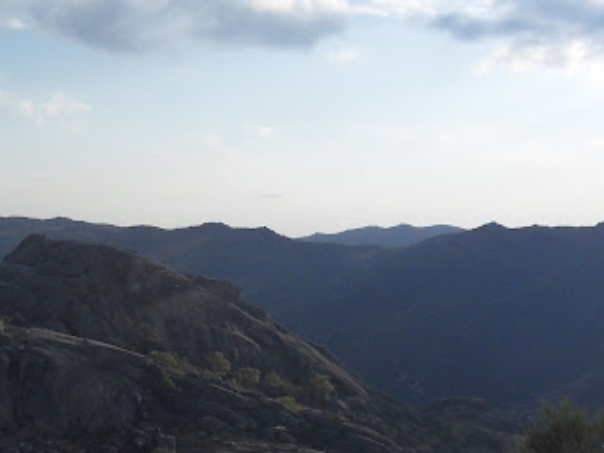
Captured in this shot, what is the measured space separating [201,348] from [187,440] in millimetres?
10618

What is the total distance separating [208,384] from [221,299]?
11133 mm

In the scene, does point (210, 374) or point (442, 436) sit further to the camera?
point (442, 436)

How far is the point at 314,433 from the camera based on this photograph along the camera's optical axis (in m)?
34.6

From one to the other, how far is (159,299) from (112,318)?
11.8ft

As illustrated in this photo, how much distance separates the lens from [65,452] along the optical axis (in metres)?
27.3

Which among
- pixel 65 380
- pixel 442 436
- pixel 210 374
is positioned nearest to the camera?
pixel 65 380

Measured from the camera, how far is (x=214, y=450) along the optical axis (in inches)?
1178

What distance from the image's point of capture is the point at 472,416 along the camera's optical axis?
5116 centimetres

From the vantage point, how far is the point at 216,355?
1572 inches

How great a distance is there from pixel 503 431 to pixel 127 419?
24.7 metres

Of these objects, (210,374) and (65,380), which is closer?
(65,380)

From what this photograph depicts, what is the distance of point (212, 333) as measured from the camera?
41.9 m

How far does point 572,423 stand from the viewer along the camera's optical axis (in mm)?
12426

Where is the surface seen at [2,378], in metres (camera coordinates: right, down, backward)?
(-10.03, 5.19, -28.77)

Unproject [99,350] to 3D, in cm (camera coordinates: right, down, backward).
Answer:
(-762, 470, -3274)

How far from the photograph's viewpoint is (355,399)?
1712 inches

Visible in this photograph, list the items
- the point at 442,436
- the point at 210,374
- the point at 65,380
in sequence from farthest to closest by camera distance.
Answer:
1. the point at 442,436
2. the point at 210,374
3. the point at 65,380

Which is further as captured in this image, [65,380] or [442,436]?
[442,436]

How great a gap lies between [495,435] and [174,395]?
19.8 meters

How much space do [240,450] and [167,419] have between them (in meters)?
2.83

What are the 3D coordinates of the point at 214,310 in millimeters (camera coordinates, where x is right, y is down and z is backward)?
(-4383, 4164, -43631)

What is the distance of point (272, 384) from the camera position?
4049cm
